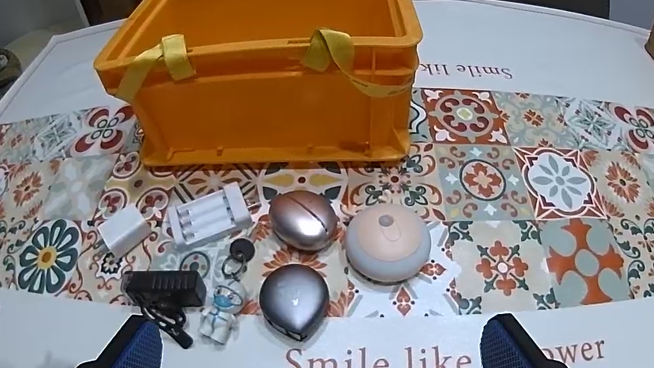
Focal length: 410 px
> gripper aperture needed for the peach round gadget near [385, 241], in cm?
7.1
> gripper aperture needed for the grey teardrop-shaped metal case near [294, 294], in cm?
5.5
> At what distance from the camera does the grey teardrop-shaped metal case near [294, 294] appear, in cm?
30.6
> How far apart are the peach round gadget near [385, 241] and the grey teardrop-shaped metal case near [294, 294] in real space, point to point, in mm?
84
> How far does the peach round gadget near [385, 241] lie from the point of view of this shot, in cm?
32.2
